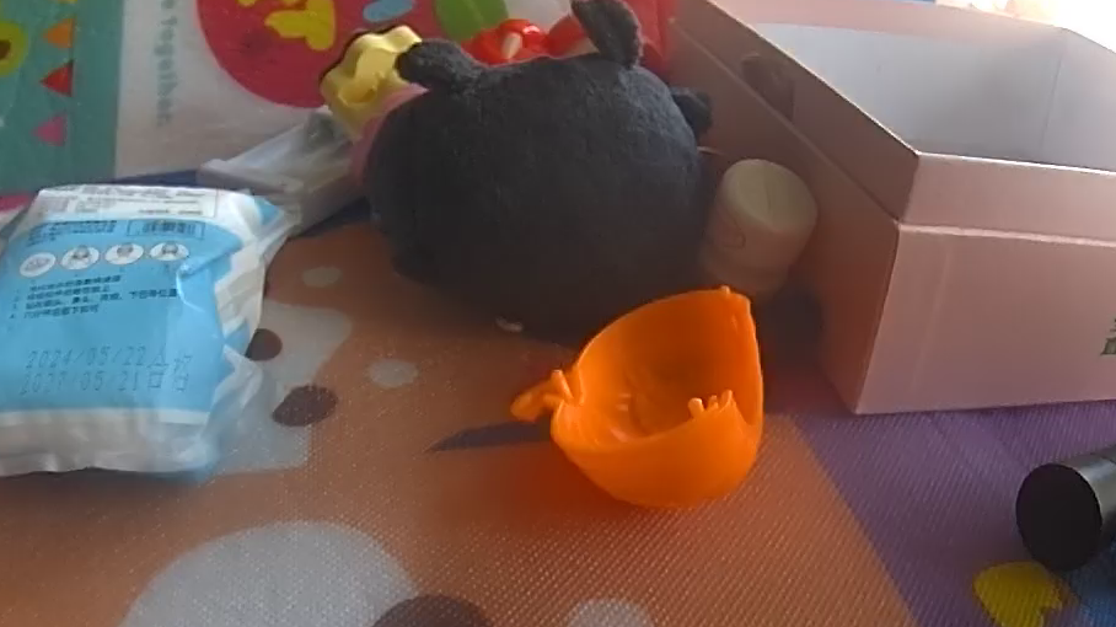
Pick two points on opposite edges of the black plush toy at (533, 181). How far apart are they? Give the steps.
Actual span: about 8.7 cm
Endpoints: (379, 225), (703, 133)
Span in pixels = sqrt((703 - 379)^2 + (225 - 133)^2) = 337 px
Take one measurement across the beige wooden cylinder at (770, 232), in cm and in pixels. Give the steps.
Actual span: about 2.6 cm
Endpoints: (710, 212), (808, 245)
Span in pixels = sqrt((808 - 710)^2 + (245 - 212)^2) = 103 px
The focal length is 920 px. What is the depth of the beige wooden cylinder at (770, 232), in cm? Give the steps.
Distance = focal length * actual span / span in pixels = 920 * 2.6 / 103 = 23.2 cm
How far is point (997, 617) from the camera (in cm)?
16.7
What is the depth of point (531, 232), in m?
0.22
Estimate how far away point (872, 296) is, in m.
0.20
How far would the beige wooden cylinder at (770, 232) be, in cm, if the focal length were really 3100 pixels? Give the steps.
Distance = focal length * actual span / span in pixels = 3100 * 2.6 / 103 = 78.3 cm
